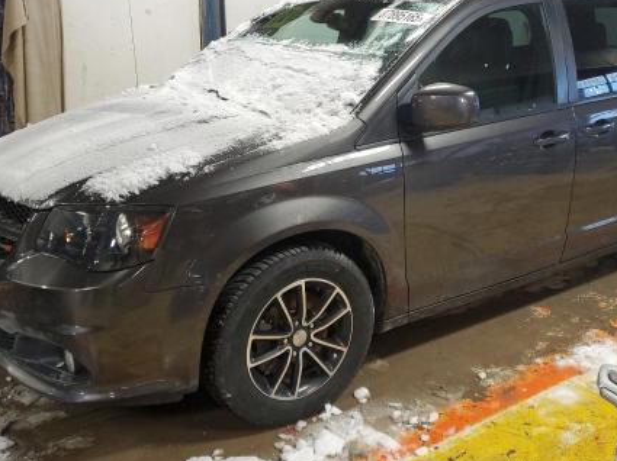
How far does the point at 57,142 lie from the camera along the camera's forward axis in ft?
9.09

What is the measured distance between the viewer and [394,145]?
2642mm

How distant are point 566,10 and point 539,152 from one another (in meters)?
0.75

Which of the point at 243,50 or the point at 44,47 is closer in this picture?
the point at 243,50

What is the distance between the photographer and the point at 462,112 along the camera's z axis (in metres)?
2.54

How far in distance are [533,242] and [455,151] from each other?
0.72 meters

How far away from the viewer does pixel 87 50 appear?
7.04 metres

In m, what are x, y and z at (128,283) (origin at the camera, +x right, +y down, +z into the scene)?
(-0.57, 0.17, 2.24)

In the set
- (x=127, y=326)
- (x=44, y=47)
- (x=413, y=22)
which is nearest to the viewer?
(x=127, y=326)

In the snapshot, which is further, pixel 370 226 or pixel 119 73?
pixel 119 73

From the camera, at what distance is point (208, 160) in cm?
239

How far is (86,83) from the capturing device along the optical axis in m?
7.15

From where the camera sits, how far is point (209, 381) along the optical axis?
252 centimetres

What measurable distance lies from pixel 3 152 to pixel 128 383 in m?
1.17

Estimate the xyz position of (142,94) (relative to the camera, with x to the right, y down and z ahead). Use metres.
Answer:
(-0.80, -0.66, 3.37)

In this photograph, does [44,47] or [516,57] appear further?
[44,47]

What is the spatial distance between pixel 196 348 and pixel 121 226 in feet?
1.60

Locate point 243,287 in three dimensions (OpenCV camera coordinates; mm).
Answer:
(-222, 196, 2412)

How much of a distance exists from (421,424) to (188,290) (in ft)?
3.56

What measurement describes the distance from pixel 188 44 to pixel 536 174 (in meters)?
5.36

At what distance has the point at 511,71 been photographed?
9.81 feet

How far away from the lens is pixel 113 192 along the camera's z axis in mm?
2292

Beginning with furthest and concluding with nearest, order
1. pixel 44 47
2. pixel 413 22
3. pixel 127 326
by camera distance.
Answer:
1. pixel 44 47
2. pixel 413 22
3. pixel 127 326
